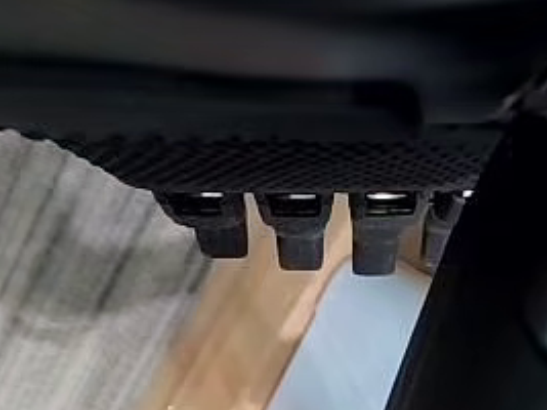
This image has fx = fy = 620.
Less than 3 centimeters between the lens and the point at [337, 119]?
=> No
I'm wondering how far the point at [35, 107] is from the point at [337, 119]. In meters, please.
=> 0.029 meters
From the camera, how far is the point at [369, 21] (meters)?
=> 0.053 meters
